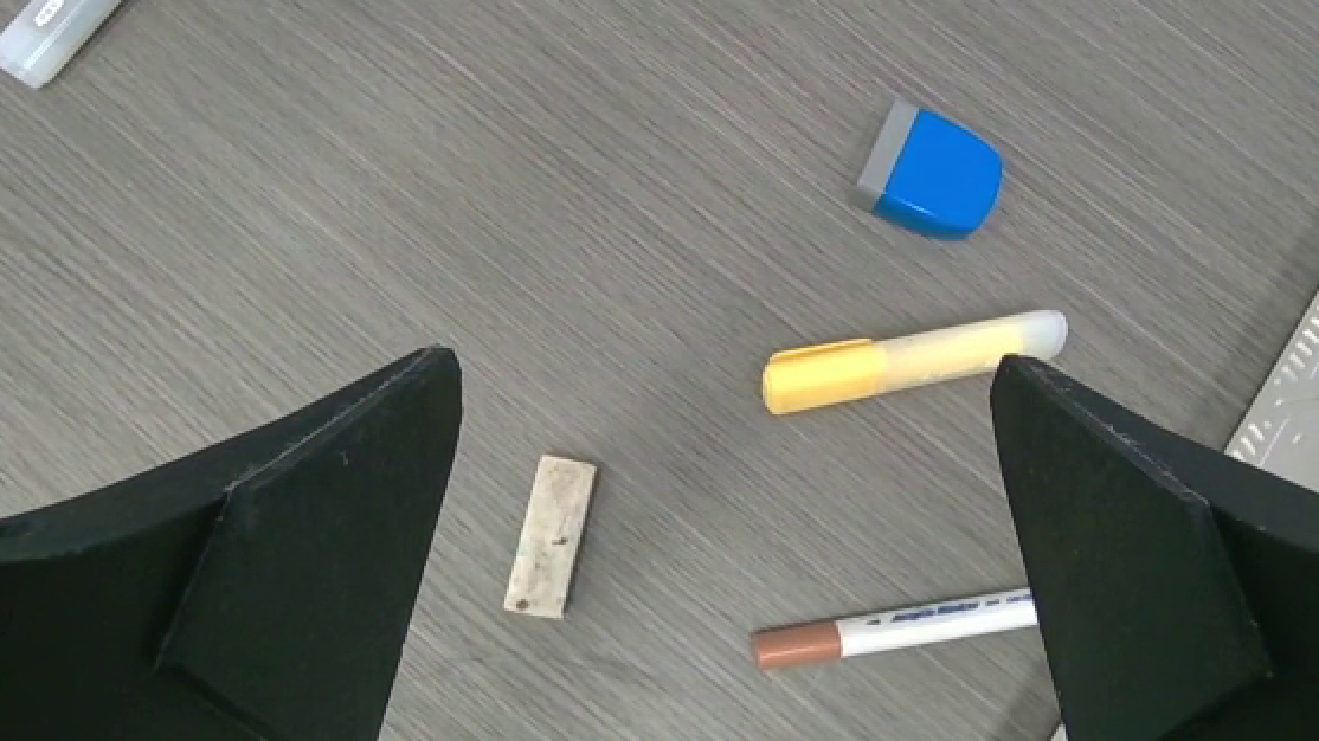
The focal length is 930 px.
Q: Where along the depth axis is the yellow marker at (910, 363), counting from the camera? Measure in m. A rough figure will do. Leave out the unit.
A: 0.34
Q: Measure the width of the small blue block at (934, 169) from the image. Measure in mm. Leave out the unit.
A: 52
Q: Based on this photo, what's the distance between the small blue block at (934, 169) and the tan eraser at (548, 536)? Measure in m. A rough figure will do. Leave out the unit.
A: 0.20
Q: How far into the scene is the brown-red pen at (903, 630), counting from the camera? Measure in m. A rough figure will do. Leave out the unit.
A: 0.33
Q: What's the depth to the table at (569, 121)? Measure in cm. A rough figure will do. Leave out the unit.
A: 37
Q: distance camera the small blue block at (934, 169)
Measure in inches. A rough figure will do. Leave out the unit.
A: 14
